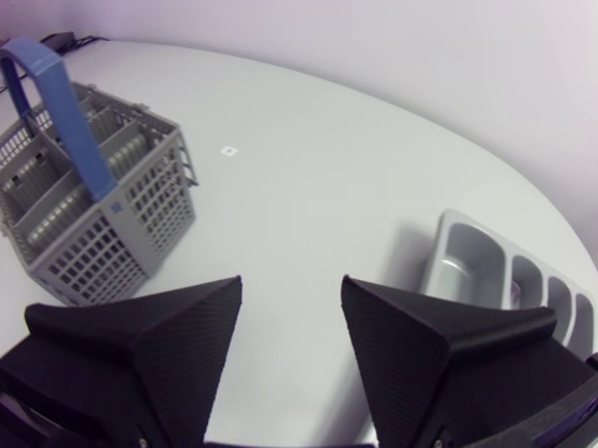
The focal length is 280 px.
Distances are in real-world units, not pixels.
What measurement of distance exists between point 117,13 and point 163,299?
90.6 centimetres

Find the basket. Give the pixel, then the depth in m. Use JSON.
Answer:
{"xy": [89, 187], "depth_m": 0.127}

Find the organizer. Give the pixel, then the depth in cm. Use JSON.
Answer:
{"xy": [506, 280], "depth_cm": 21.3}

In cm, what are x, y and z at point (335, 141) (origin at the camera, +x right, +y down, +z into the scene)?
(5.1, -11.4, 37.9)

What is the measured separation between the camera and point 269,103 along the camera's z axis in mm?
415

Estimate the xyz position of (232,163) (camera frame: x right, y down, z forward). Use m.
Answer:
(-0.081, -0.073, 0.332)

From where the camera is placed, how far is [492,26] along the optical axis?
0.283m

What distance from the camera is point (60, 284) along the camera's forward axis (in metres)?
0.135

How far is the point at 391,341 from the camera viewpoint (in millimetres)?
75

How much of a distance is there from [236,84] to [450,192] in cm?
39.0

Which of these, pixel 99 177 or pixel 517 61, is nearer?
pixel 99 177

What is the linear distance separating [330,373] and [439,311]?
0.178 metres

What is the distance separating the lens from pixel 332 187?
32.8 cm

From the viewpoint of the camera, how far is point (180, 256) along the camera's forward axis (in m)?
0.255

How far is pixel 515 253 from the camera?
0.760 ft

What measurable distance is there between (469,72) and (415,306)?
1.574 ft

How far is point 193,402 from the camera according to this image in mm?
73

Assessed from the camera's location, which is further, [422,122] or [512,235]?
[422,122]

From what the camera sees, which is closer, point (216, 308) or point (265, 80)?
point (216, 308)
